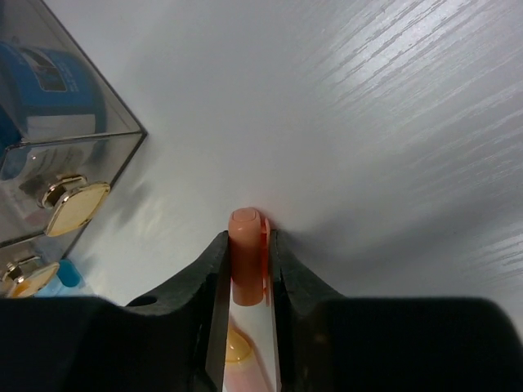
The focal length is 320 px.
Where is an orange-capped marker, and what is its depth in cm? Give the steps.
Pixel: (249, 232)
Edges: (249, 207), (249, 305)
Span in the image = 305 - 207 = 98 px
True span ≈ 4.5 cm
Distance from the camera = focal length · true span / span in the image = 320 · 4.5 / 98 = 14.7 cm
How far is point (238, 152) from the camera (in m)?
0.15
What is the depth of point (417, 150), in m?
0.12
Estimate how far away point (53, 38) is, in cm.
18.1
